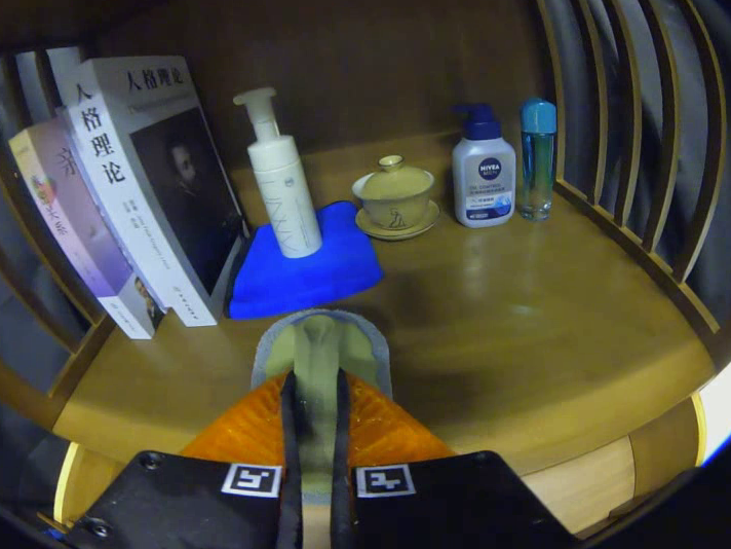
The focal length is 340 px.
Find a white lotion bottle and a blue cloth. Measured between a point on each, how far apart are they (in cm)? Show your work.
White lotion bottle: at (276, 163), depth ≈ 28.3 cm
Blue cloth: at (285, 284), depth ≈ 28.7 cm
Difference across the image ≈ 12.0 cm
Depth difference = 28.7 - 28.3 = 0.4 cm
Distance = √(difference across the image² + depth difference²) = √(12.0² + 0.4²) = 12.0 cm
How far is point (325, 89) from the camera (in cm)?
33.0
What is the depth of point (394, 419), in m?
0.097
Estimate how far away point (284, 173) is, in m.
0.289
